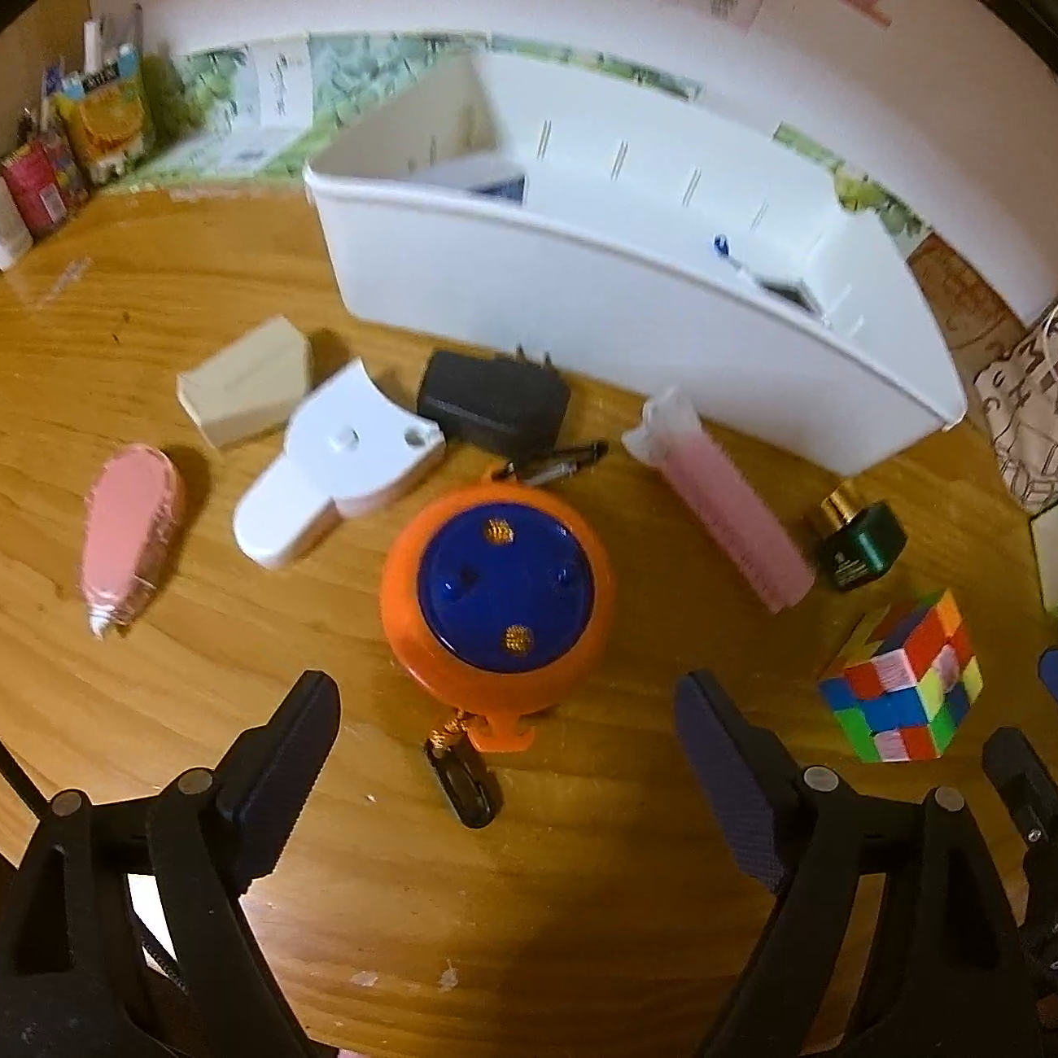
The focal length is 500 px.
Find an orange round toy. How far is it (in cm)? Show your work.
Pixel: (498, 582)
Opposite edges: (404, 531), (584, 677)
Span in the image = sqrt((584 - 404)^2 + (677 - 531)^2) = 232 px
Actual span ≈ 7.1 cm
Distance from the camera = focal length * actual span / span in the image = 500 * 7.1 / 232 = 15.3 cm
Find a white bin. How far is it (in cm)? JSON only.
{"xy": [606, 273], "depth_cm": 15.9}
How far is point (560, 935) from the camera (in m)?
0.142
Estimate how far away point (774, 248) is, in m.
0.304
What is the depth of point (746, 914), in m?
0.149
